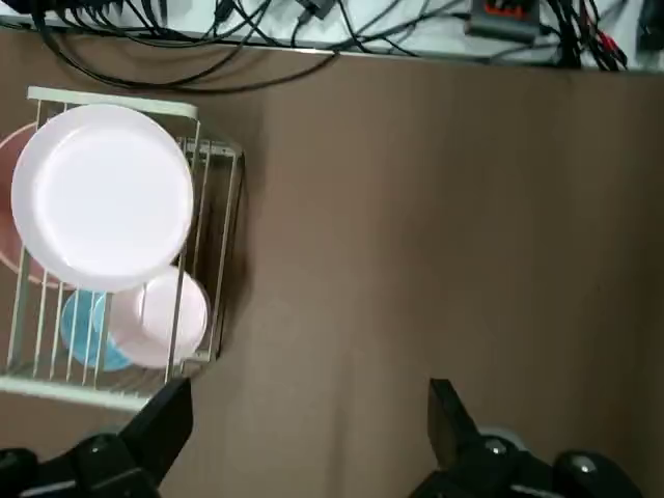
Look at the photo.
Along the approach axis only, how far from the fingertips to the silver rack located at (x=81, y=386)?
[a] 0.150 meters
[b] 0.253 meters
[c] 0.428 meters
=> [b] 0.253 meters
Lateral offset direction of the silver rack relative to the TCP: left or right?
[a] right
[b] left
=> [b] left
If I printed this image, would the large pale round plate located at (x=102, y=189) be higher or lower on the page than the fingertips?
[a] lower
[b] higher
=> [b] higher
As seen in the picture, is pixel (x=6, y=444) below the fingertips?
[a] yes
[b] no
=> [a] yes
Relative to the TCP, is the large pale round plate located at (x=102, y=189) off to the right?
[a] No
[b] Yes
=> [a] No
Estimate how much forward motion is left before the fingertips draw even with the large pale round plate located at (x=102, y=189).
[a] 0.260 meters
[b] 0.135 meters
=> [a] 0.260 meters
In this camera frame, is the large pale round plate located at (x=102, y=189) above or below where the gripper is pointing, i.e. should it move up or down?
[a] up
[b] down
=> [a] up
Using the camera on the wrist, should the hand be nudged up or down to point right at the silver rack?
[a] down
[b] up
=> [a] down
